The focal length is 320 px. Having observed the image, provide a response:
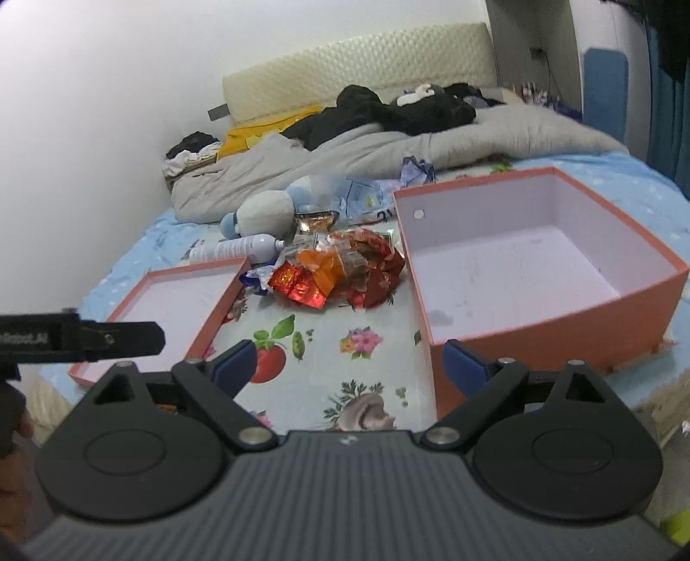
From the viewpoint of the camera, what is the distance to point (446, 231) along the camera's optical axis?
1.793 ft

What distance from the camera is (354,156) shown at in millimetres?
840

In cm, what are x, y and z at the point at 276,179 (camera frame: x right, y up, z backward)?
(-20.2, 24.7, -85.6)

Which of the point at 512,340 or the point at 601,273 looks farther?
the point at 601,273

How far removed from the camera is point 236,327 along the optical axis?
1.649ft

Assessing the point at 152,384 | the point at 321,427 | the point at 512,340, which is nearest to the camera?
the point at 152,384

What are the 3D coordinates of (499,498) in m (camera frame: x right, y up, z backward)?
(0.025, -0.038, -0.038)

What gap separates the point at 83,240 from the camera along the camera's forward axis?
3.842ft

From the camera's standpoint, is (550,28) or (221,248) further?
(550,28)

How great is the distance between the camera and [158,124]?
1775 millimetres

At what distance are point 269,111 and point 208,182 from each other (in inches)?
42.28

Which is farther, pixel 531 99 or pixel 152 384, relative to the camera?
pixel 531 99

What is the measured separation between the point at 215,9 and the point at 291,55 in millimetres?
741

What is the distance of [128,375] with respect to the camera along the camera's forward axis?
71mm

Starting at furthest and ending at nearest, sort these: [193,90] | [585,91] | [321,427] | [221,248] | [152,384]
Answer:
[193,90], [585,91], [221,248], [321,427], [152,384]

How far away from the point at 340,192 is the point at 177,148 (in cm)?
178.7

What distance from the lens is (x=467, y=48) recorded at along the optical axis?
5.265 feet

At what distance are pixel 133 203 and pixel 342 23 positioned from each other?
5.665 ft

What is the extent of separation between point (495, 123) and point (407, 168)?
17.02 inches

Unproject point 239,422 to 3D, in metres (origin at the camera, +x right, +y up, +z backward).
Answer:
(-0.024, -0.033, -0.061)

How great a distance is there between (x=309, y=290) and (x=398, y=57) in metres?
1.856

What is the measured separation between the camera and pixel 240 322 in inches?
20.13

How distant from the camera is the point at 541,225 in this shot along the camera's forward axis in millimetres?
525
